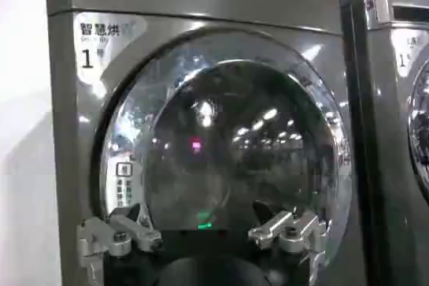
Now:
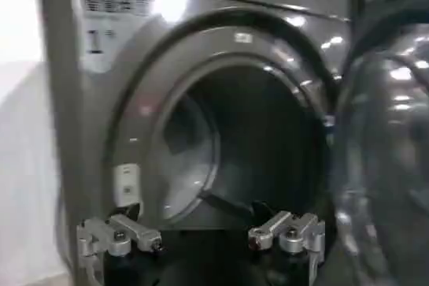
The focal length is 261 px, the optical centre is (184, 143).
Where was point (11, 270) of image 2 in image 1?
[38, 276]
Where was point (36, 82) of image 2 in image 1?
hidden
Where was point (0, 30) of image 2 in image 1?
[43, 62]
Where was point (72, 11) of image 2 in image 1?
[70, 36]
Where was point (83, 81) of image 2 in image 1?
[76, 91]
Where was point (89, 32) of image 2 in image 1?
[83, 51]
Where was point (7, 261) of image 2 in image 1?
[35, 266]
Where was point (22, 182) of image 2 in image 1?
[52, 194]
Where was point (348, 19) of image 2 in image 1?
[342, 32]
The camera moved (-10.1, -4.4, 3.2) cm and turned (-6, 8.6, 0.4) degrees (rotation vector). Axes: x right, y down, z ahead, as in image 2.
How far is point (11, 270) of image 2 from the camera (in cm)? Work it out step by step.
Same point in image 1: (38, 276)
Lens distortion: small
Corrected for the turn = (38, 276) rotated by (6, -8.6, -0.4) degrees = (-9, 256)
Disparity in x = -9 − 11 = -20 px
Pixels from centre = -9 − 184 = -193 px
Depth = (focal length × move right − pixels from centre × move ahead) ÷ disparity = (261 × (-10.1) − (-193) × 3.2) ÷ (-20) = (-2636.1 − (-617.6)) ÷ (-20) = -2018.5 ÷ (-20) = 100.9 cm
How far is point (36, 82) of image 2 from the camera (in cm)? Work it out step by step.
Same point in image 1: hidden, so can't triangulate
Estimated depth ≈ 102.5 cm
